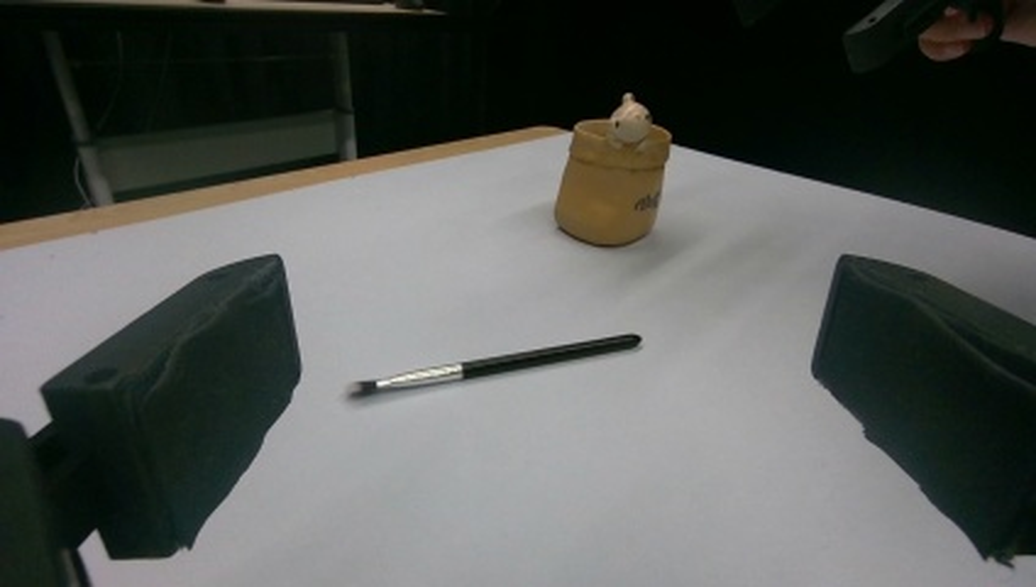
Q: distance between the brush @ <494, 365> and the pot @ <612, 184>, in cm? 18.0 centimetres
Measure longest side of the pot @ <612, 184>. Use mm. 106 millimetres
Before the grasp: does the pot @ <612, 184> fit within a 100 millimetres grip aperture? yes
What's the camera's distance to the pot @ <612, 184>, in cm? 37.8 centimetres
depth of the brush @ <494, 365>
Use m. 0.262 metres
